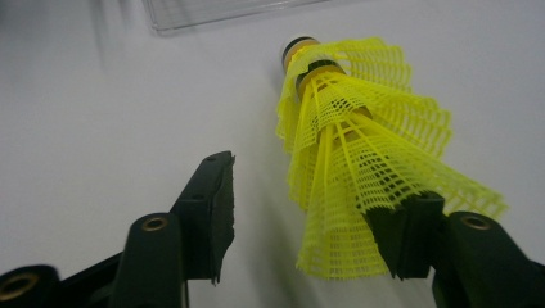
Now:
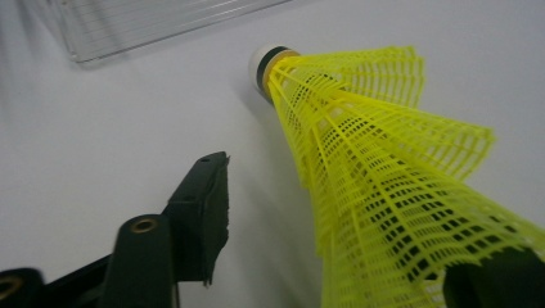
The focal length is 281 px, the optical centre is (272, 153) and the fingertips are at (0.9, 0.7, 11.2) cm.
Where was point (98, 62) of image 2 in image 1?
[172, 32]
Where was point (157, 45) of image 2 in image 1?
[220, 24]
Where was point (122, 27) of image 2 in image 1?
[194, 7]
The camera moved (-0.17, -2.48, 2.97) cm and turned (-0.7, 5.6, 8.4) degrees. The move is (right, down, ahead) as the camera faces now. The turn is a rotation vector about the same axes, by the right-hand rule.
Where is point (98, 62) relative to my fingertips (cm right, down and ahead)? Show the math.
Match in image 1: (172, 32)
Lens distortion: small
Corrected for the turn = (172, 32) rotated by (0.7, -5.6, -8.4) degrees = (121, 41)
Shift in x = 121 - 98 = 23 px
Pixels from centre = 121 - 272 = -151 px
Depth = (focal length × move right - pixels from centre × move ahead) / shift = (281 × (-0.17) - (-151) × 2.97) / 23 = (-47.77 - (-448.47)) / 23 = 400.7 / 23 = 17.4 cm
Right of the camera ≈ -10.9 cm
Down from the camera ≈ -5.8 cm
From the fingertips = (right, down, depth) - fingertips = (-10.9, -5.8, 17.4) - (0.9, 0.7, 11.2) = (-11.8, -6.5, 6.2) cm
Between the fingers? no
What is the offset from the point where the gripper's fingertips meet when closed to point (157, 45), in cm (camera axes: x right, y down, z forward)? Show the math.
Match in image 1: (220, 24)
Lens distortion: small, but the shift is too small to rely on once the turn is undone
Depth ≈ 17.7 cm
Right of the camera = (x - centre x) × depth / focal length = (157 - 272) × 17.7 / 281 = -7.2 cm
Down from the camera = (y - centre y) × depth / focal length = (45 - 153) × 17.7 / 281 = -6.8 cm
From the fingertips = (right, down, depth) - fingertips = (-7.2, -6.8, 17.7) - (0.9, 0.7, 11.2) = (-8.1, -7.5, 6.5) cm
Between the fingers? no
